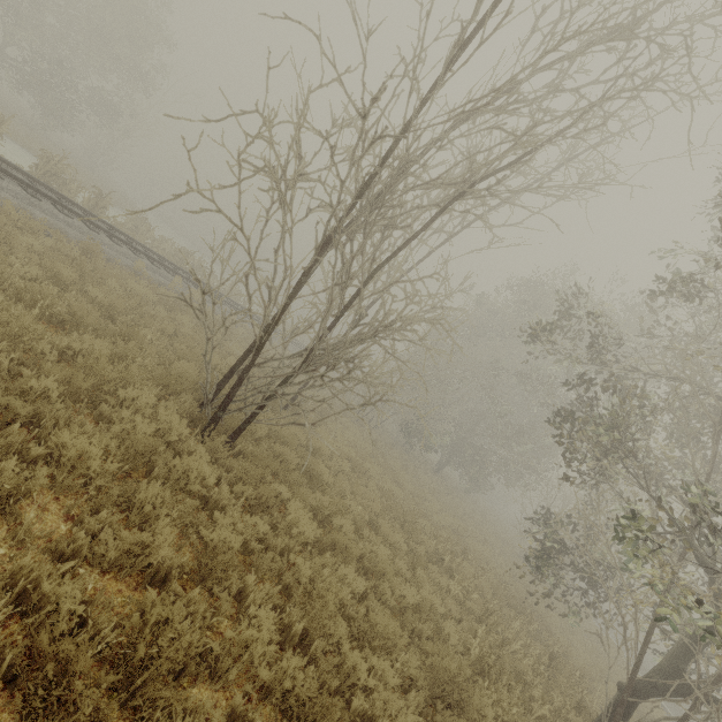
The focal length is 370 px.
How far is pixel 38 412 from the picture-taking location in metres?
4.52

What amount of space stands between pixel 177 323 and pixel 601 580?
13.5 m

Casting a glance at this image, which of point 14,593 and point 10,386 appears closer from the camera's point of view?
point 14,593

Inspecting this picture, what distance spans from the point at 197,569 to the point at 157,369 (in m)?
4.64

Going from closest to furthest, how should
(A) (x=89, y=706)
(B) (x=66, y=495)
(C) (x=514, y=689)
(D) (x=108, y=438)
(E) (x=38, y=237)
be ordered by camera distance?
(A) (x=89, y=706), (B) (x=66, y=495), (D) (x=108, y=438), (C) (x=514, y=689), (E) (x=38, y=237)

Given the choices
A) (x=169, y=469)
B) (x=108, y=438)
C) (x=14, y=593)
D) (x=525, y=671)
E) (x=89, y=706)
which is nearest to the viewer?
(x=89, y=706)

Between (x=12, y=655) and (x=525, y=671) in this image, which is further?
(x=525, y=671)

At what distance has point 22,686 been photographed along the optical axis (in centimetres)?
258

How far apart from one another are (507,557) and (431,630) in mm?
14491

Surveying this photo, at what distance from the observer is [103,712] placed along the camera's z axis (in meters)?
2.48

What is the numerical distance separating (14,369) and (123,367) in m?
1.52

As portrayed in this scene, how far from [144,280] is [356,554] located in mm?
11749

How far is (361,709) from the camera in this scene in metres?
4.21

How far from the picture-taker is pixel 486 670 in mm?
6496

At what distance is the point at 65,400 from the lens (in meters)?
5.12

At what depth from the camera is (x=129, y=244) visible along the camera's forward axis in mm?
14503

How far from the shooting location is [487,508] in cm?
3338

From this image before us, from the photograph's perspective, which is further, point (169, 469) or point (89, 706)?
point (169, 469)

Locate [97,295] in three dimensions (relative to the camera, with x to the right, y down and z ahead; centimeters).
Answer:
(-604, -150, 842)

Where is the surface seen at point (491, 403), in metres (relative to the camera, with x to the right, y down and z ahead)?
(8.32, 2.73, 23.61)

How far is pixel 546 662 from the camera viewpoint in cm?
920

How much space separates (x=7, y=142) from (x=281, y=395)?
2519cm
